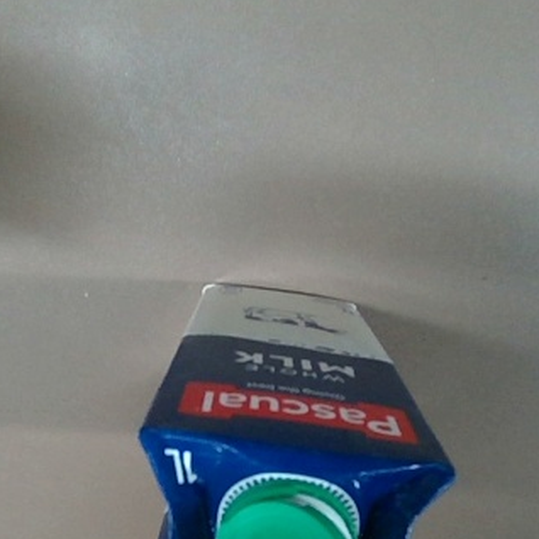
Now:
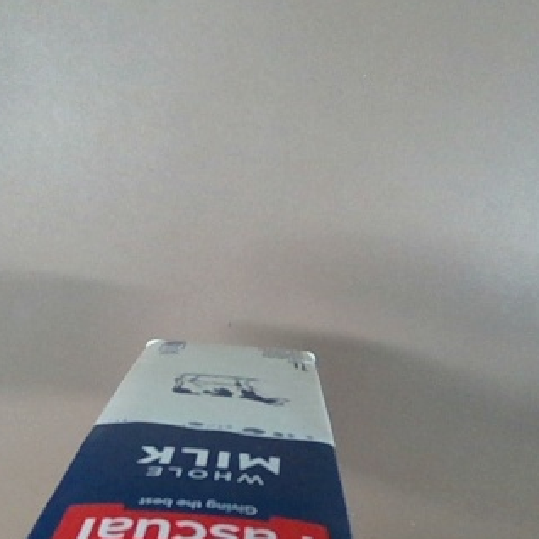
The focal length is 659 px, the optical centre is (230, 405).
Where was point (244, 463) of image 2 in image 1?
moved
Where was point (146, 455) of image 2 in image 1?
moved
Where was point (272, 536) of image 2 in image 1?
moved
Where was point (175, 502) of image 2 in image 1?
moved
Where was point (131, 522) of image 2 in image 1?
moved
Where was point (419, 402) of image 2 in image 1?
out of view
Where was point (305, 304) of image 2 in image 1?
out of view
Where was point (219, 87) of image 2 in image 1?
out of view
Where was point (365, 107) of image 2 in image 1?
out of view
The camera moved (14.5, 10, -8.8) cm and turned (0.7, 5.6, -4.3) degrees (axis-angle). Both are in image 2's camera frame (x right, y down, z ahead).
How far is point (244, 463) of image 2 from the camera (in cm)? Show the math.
Match in image 1: it moved, so can't triangulate
Depth ~ 15.6 cm
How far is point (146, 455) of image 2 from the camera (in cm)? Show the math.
Match in image 1: it moved, so can't triangulate
Depth ~ 15.7 cm
